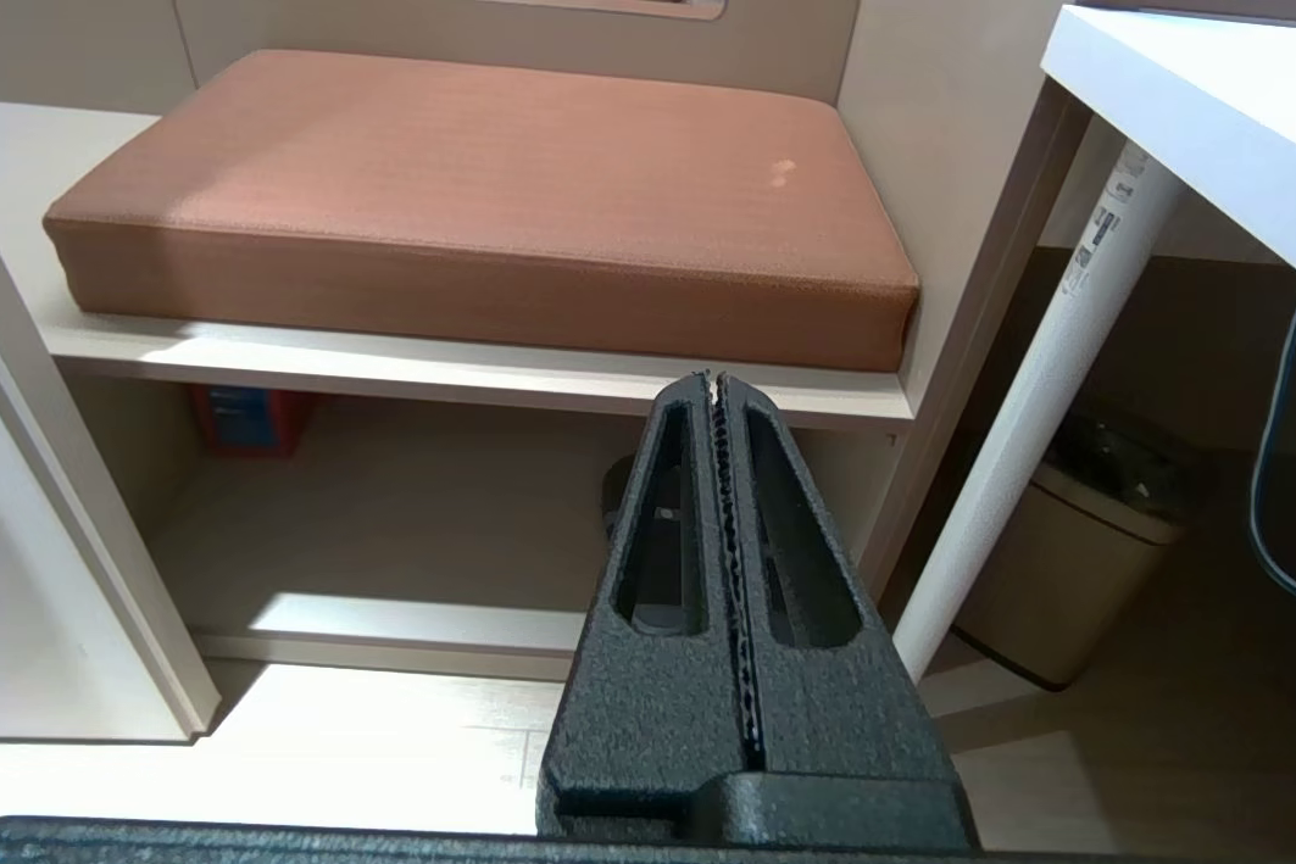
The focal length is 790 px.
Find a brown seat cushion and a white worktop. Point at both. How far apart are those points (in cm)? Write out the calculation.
Brown seat cushion: pixel (484, 182), depth ≈ 66.7 cm
White worktop: pixel (1228, 135), depth ≈ 29.7 cm
Offset across the image ≈ 37.1 cm
Depth offset = 66.7 - 29.7 = 37.0 cm
Straight-line distance = √(offset across the image² + depth offset²) = √(37.1² + 37.0²) = 52.4 cm
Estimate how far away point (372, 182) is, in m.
0.65
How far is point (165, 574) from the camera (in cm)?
87.7
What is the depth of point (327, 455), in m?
1.02
